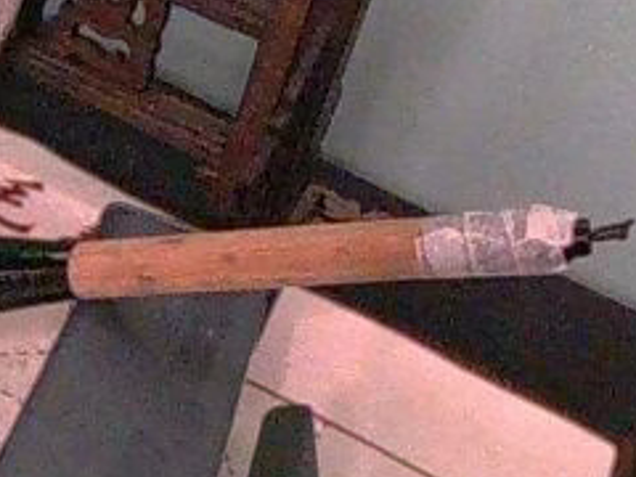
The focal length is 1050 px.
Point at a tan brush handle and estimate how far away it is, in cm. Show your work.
Location: (520, 239)
Opposite edges: (69, 276), (577, 236)
Size in the image = √((577 − 69)² + (276 − 236)²) = 510 px
Actual size ≈ 11.3 cm
Distance from the camera = focal length × actual size / size in the image = 1050 × 11.3 / 510 = 23.3 cm
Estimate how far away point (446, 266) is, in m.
0.219
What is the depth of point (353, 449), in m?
0.318
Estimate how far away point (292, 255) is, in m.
0.223
